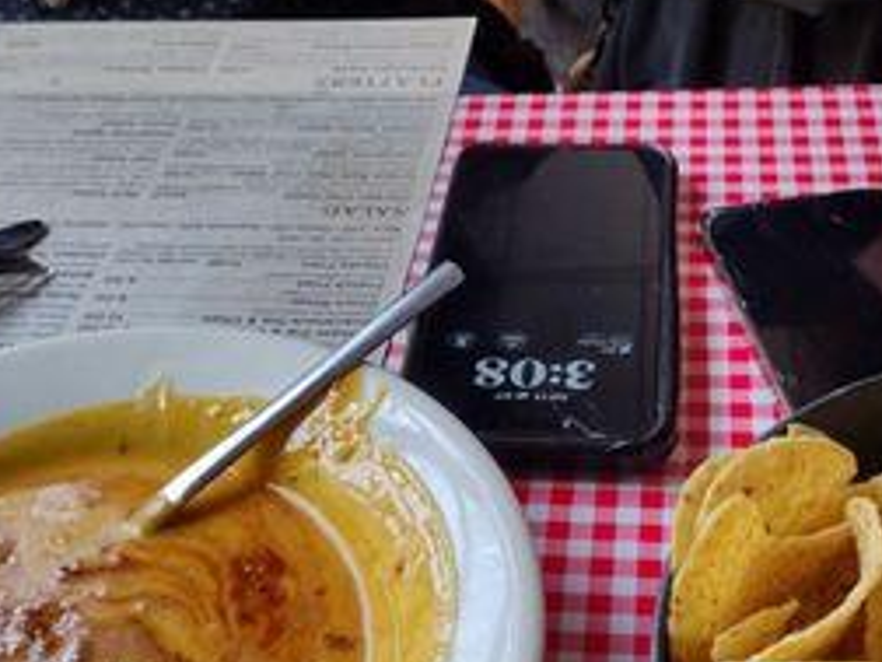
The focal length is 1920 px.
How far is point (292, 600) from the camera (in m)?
0.49
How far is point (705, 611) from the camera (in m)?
0.42
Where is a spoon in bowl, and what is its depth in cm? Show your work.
Pixel: (292, 401)
Edge pixels: (134, 530), (456, 267)
Size in pixels = sqrt((456 - 134)**2 + (530 - 267)**2) = 416 px
True size ~ 11.2 cm
Distance = focal length * true size / size in pixels = 1920 * 11.2 / 416 = 51.7 cm
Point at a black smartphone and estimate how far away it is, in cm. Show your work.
Pixel: (558, 306)
Edge pixels: (558, 148), (558, 464)
Size in pixels = 464 - 148 = 316 px
True size ~ 9.7 cm
Distance = focal length * true size / size in pixels = 1920 * 9.7 / 316 = 58.9 cm
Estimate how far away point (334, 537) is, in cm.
50.6
